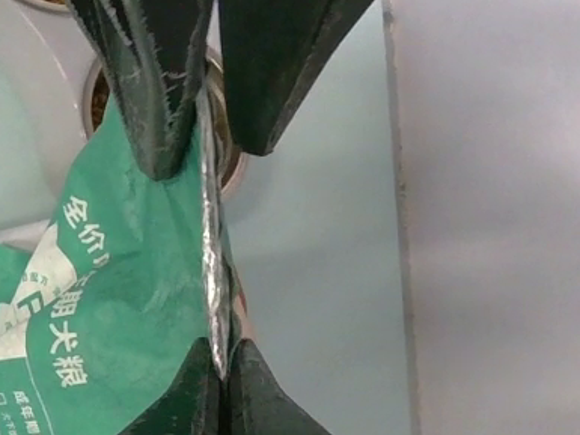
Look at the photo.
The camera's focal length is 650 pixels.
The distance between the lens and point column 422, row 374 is 68 centimeters.
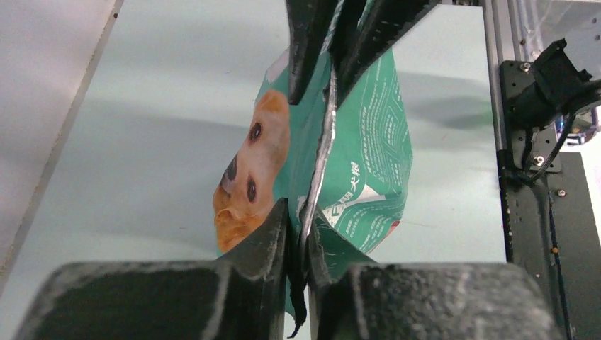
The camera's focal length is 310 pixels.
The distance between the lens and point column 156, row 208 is 47 centimeters.
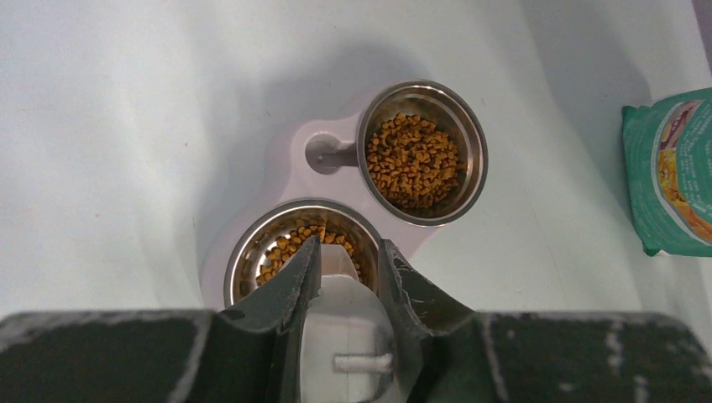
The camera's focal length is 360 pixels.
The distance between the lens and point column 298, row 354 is 8 centimeters.
